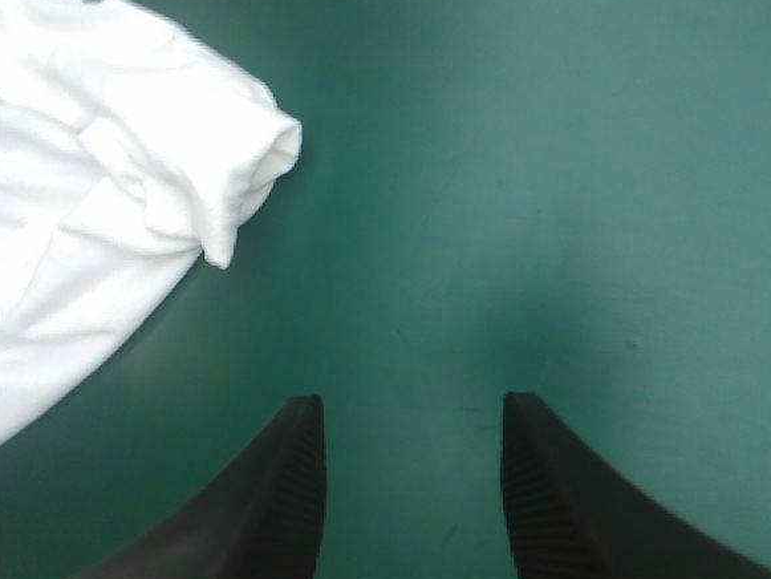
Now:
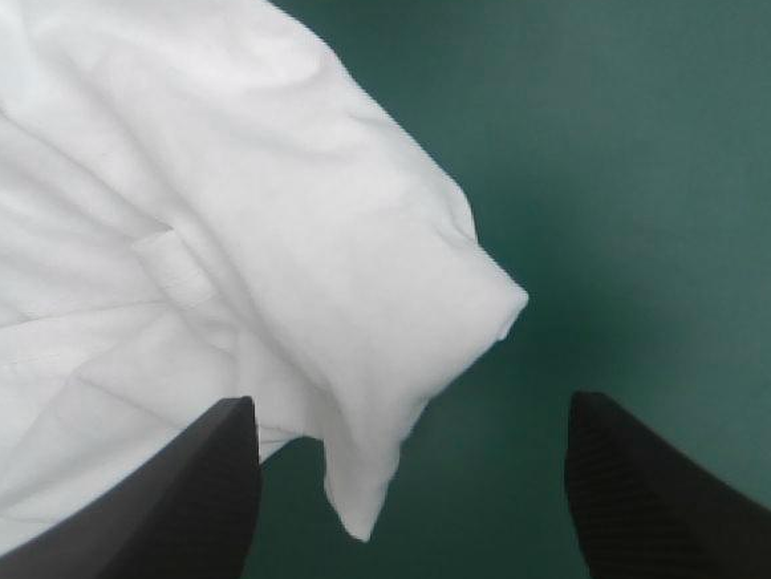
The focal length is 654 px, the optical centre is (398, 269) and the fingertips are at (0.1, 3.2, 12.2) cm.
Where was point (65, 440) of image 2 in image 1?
[55, 273]
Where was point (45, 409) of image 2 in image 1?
[42, 256]
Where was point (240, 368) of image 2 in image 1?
[148, 205]
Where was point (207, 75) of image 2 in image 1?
[108, 48]
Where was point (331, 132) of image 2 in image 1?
[176, 59]
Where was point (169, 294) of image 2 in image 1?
[101, 162]
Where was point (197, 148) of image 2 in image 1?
[103, 78]
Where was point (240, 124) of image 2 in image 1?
[127, 65]
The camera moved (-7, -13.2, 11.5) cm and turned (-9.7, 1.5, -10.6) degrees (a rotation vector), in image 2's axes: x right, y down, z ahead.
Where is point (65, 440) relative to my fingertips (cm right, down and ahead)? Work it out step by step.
Match in image 1: (55, 273)
Lens distortion: small
Corrected for the turn = (55, 273) rotated by (9.7, -1.5, 10.6) degrees = (41, 94)
Disparity in y = 94 - 440 = -346 px
Pixels from centre = 94 - 269 = -175 px
Depth = (focal length * move down - pixels from centre * move ahead) / disparity = (654 * (-13.2) - (-175) * 11.5) / (-346) = (-8632.8 - (-2012.5)) / (-346) = -6620.3 / (-346) = 19.1 cm
Right of the camera ≈ -9.6 cm
Down from the camera ≈ 4.9 cm
Offset = (right, down, depth) - fingertips = (-9.6, 4.9, 19.1) - (0.1, 3.2, 12.2) = (-9.7, 1.7, 6.9) cm
Between the fingers? no
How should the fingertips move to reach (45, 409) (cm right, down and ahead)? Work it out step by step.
Match in image 1: (42, 256)
Lens distortion: small
Corrected for the turn = (42, 256) rotated by (9.7, -1.5, 10.6) degrees = (29, 73)
Disparity in y = 73 - 409 = -336 px
Pixels from centre = 73 - 269 = -196 px
Depth = (focal length * move down - pixels from centre * move ahead) / disparity = (654 * (-13.2) - (-196) * 11.5) / (-336) = (-8632.8 - (-2254)) / (-336) = -6378.8 / (-336) = 19.0 cm
Right of the camera ≈ -10.1 cm
Down from the camera ≈ 4.0 cm
Offset = (right, down, depth) - fingertips = (-10.1, 4.0, 19.0) - (0.1, 3.2, 12.2) = (-10.2, 0.8, 6.8) cm
Between the fingers? no
